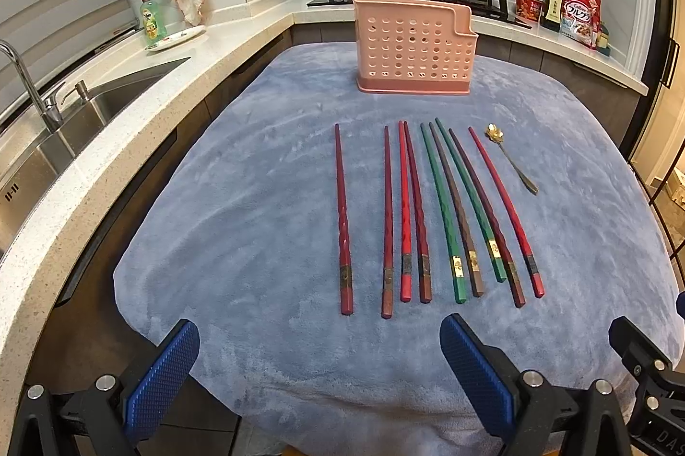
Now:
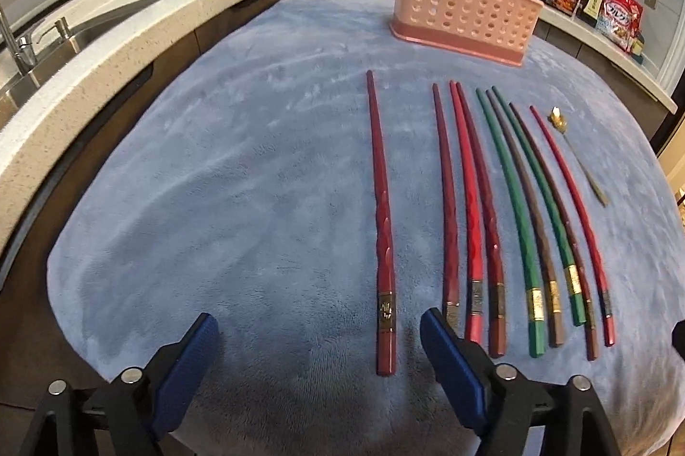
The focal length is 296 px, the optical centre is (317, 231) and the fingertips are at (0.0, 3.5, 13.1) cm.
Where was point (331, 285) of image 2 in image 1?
[311, 265]
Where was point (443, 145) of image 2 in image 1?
[387, 171]
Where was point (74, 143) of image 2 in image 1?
[125, 192]
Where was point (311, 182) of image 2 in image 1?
[297, 207]
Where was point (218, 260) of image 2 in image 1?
[242, 258]
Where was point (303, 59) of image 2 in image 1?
[289, 120]
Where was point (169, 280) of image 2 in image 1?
[210, 274]
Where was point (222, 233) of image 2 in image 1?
[244, 242]
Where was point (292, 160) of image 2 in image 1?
[285, 195]
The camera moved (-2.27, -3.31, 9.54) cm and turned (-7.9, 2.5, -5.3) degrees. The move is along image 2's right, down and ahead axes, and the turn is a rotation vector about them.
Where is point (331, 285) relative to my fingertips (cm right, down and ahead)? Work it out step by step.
Match in image 1: (311, 265)
Lens distortion: small
Without the rotation = (311, 265) rotated by (7.9, -2.5, 5.3) degrees = (297, 223)
Disparity in y = 223 − 285 = -62 px
Pixels from centre = 223 − 231 = -8 px
Depth = (focal length × move down − pixels from centre × move ahead) / disparity = (296 × (-3.31) − (-8) × 9.54) / (-62) = (-979.76 − (-76.32)) / (-62) = -903.44 / (-62) = 14.6 cm
Right of the camera = (x − centre x) × depth / focal length = (331 − 317) × 14.6 / 296 = 0.7 cm
Down from the camera = (y − centre y) × depth / focal length = (285 − 231) × 14.6 / 296 = 2.7 cm
Offset = (right, down, depth) − fingertips = (0.7, 2.7, 14.6) − (0.0, 3.5, 13.1) = (0.7, -0.8, 1.5) cm
Between the fingers? no
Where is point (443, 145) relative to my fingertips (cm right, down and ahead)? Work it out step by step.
Match in image 1: (387, 171)
Lens distortion: too large to triangulate
Depth by eye ≈ 18.9 cm
Right of the camera ≈ 8.9 cm
Down from the camera ≈ -6.1 cm
Offset = (right, down, depth) − fingertips = (8.9, -6.1, 18.9) − (0.0, 3.5, 13.1) = (8.9, -9.6, 5.8) cm
Between the fingers? no
